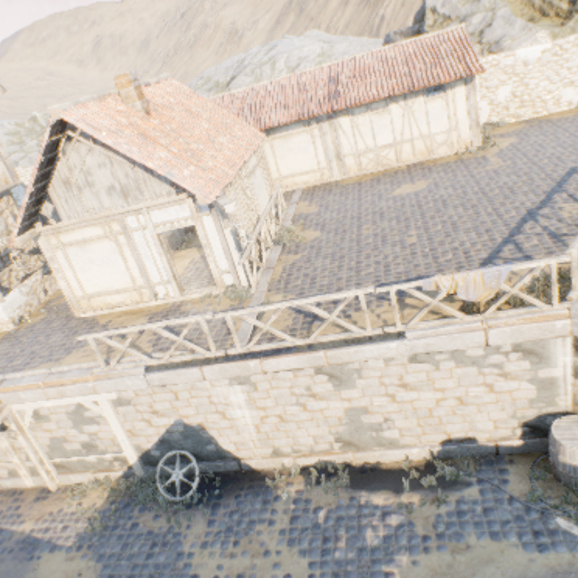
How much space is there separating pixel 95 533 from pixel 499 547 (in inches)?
357

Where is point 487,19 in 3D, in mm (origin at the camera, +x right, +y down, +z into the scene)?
(9846, -13506, 24922)

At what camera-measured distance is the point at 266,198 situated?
1795 cm

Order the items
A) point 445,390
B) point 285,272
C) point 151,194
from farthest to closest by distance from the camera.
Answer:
point 285,272 → point 151,194 → point 445,390

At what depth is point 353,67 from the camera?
21388 mm

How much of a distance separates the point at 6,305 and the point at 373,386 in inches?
487

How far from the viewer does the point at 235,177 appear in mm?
14740

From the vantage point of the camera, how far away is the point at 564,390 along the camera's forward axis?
10364mm

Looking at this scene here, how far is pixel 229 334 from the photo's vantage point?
12.2m

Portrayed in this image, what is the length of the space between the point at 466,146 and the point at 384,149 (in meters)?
3.25

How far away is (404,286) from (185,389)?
5.62 metres

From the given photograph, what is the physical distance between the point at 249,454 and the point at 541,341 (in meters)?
7.14

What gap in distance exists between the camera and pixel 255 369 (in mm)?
11000

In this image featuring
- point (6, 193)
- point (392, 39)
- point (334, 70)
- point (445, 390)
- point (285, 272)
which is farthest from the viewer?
point (392, 39)

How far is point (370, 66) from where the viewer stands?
68.9ft

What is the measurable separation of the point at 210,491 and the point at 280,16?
81029mm

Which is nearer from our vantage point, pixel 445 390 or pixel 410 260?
pixel 445 390

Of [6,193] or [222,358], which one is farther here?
[6,193]

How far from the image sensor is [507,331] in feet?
32.0

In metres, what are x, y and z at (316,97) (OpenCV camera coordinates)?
(1.09, -8.01, 20.53)

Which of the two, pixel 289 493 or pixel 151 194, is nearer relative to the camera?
pixel 289 493

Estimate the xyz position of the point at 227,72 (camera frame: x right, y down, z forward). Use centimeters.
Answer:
(-433, -1518, 3419)

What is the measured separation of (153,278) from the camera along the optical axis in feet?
47.8
